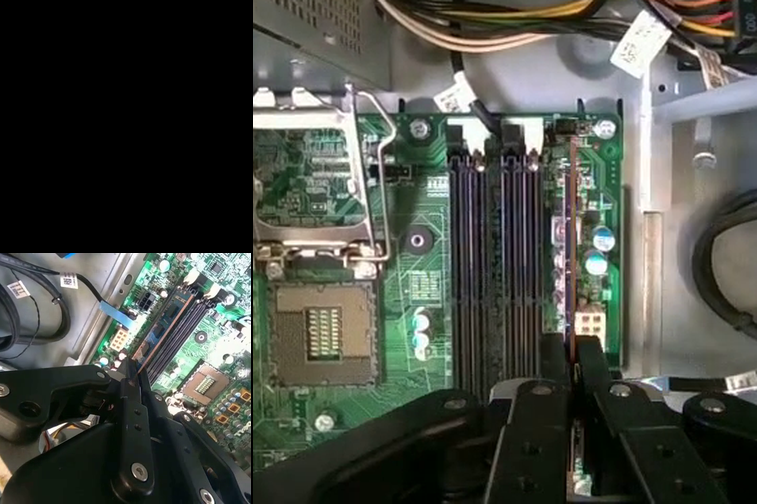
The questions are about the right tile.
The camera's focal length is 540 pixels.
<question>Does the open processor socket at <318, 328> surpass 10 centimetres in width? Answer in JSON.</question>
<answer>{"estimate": false}</answer>
